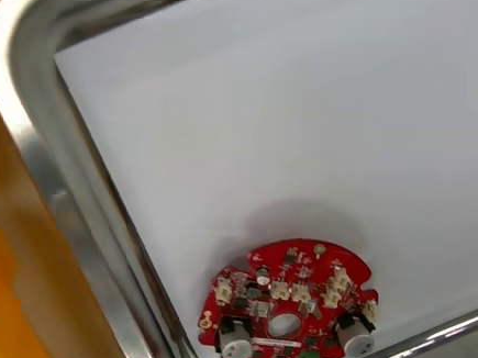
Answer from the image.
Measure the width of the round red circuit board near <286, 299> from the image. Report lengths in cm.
roughly 8.5 cm

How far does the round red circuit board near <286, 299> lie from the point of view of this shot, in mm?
roughly 215 mm

